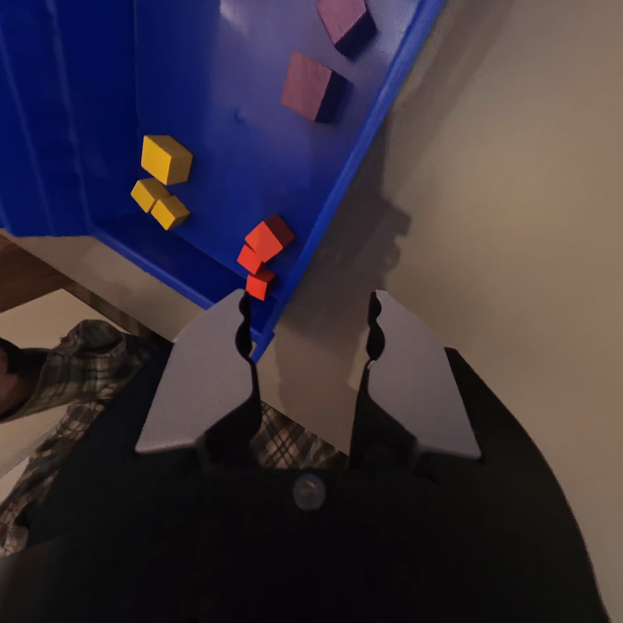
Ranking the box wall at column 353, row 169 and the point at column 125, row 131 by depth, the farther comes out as the point at column 125, row 131.
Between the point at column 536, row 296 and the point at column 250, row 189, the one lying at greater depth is the point at column 250, row 189.
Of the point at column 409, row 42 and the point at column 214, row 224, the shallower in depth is the point at column 409, row 42.
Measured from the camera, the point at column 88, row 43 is 17 centimetres away.
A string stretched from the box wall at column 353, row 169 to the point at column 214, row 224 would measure 19 centimetres.
